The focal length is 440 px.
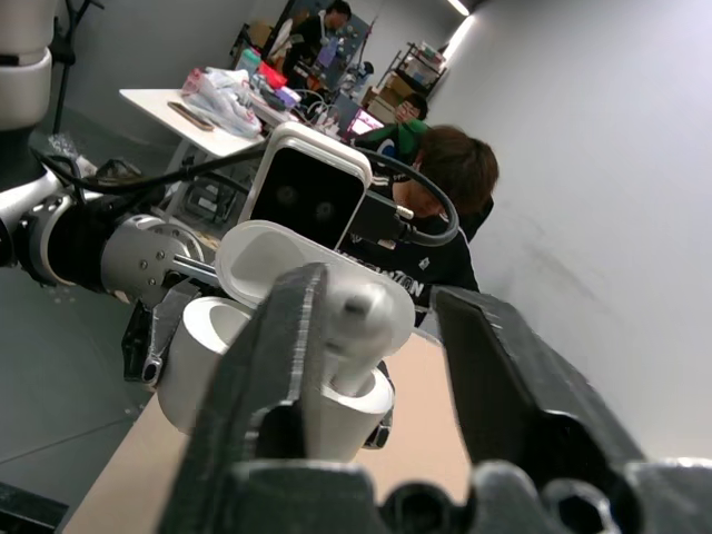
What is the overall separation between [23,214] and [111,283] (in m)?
0.067

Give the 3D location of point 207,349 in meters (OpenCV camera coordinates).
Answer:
(-0.043, 0.025, 0.130)

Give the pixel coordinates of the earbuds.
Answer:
(356, 316)

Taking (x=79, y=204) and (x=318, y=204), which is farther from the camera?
(x=79, y=204)

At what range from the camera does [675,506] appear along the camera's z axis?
48mm

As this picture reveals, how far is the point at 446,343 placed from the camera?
91 millimetres

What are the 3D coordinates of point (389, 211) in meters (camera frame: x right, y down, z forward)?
(0.017, -0.024, 0.197)

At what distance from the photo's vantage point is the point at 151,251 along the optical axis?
25.8 centimetres

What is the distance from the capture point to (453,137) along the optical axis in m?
1.027

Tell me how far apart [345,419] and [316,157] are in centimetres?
10.0

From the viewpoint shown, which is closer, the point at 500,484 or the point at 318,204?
the point at 500,484

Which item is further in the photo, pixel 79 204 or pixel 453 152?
pixel 453 152

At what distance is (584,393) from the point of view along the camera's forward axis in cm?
6.3

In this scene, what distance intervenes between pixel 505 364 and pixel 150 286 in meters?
0.237

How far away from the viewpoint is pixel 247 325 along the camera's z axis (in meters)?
0.072

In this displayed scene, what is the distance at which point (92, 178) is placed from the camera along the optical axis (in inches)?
11.21

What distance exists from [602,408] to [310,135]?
144 millimetres

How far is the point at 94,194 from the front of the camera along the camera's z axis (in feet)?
0.919
